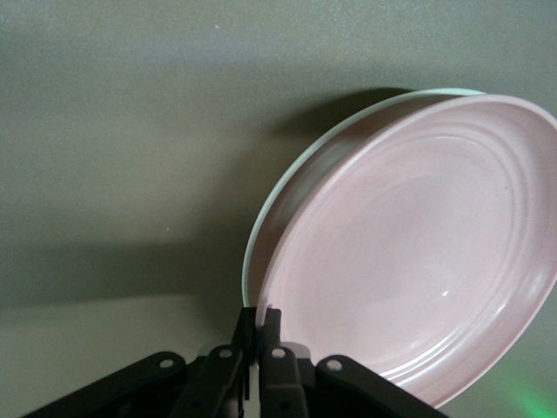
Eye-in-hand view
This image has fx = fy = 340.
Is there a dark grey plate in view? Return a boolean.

false

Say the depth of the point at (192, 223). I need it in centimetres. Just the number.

17.9

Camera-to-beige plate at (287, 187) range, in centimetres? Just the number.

17.2

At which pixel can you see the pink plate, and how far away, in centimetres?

(418, 252), 19.7 centimetres

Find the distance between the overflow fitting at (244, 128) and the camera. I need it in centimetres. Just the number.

not found

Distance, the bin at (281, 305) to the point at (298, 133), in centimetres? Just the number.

no bin in this image

